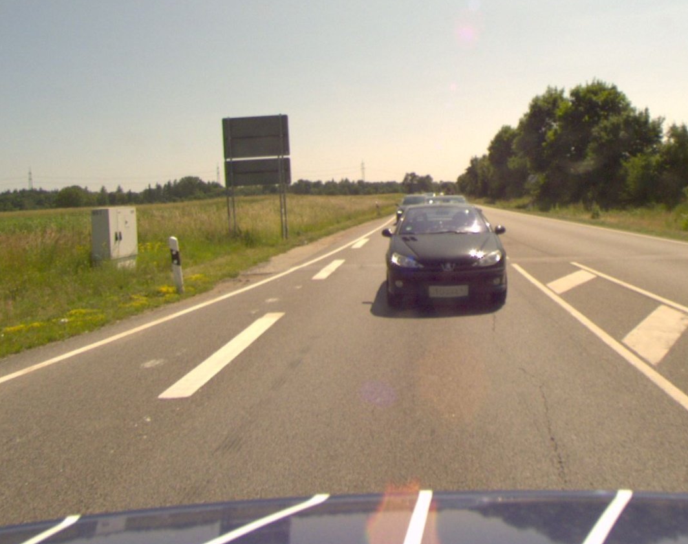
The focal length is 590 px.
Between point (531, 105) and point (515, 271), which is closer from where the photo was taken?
point (515, 271)

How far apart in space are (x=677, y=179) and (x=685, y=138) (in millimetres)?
2266

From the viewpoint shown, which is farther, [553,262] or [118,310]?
[553,262]

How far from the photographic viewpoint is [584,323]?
701cm

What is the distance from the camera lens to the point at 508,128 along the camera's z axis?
237 ft

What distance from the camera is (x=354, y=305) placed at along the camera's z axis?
30.0 ft

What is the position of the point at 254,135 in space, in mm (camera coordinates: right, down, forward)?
(-2966, -4744, 20509)

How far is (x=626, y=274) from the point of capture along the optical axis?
1050 cm

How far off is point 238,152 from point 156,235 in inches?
178

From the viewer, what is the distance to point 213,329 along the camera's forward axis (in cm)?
810

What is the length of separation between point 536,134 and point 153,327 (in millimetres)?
47448

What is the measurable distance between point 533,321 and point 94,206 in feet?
230

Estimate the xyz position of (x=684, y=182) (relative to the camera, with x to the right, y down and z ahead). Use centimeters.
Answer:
(1729, -445, 2736)

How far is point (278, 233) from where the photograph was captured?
2255 centimetres

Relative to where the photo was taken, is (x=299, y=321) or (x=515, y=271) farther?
(x=515, y=271)

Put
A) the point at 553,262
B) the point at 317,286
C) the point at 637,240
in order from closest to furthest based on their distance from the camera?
the point at 317,286 < the point at 553,262 < the point at 637,240

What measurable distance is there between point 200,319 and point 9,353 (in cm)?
223

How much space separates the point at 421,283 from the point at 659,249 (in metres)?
10.0

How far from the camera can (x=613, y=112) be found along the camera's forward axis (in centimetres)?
4295

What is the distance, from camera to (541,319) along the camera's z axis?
7310mm

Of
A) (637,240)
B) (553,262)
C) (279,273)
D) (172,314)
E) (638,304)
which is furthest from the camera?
(637,240)

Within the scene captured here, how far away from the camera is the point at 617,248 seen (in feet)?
49.1

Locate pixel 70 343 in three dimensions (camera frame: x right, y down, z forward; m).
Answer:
(-3.19, 0.80, 7.76)
